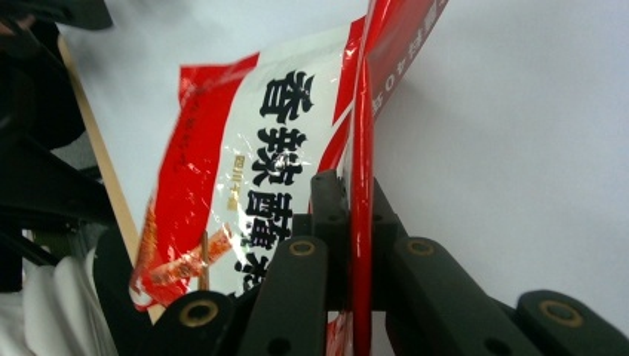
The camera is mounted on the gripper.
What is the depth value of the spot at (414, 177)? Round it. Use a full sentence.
Measured from the camera, the spot at (414, 177) is 0.14 metres away.
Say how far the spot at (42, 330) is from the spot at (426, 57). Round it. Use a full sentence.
The vector from the spot at (42, 330) to the spot at (426, 57) has a length of 0.36 metres.
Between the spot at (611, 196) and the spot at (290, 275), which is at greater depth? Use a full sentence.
Of the spot at (611, 196) and the spot at (290, 275), the more remote from the camera is the spot at (611, 196).
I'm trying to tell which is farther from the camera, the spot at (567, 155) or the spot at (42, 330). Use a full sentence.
When the spot at (567, 155) and the spot at (42, 330) are compared by camera distance, the farther is the spot at (42, 330).
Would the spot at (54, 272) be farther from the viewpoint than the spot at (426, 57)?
yes
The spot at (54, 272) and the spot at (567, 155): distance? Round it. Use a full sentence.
The spot at (567, 155) lies at a distance from the spot at (54, 272) of about 0.44 metres.
